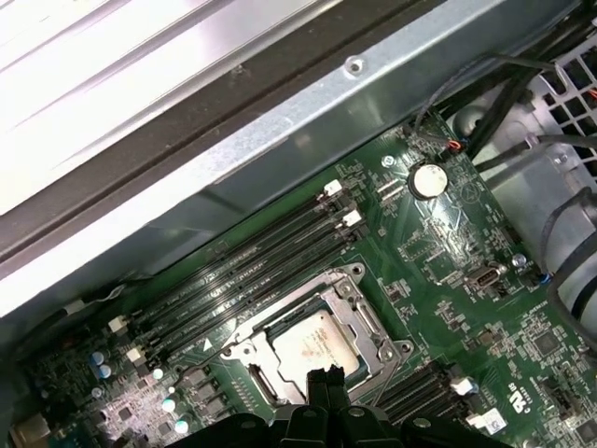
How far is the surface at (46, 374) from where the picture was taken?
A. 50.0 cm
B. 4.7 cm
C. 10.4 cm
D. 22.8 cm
D.
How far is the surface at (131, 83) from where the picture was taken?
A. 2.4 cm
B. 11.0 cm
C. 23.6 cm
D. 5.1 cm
C.
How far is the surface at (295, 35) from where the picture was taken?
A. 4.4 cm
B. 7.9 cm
B.
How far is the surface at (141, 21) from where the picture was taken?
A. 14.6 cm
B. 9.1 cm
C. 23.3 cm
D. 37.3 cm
C.
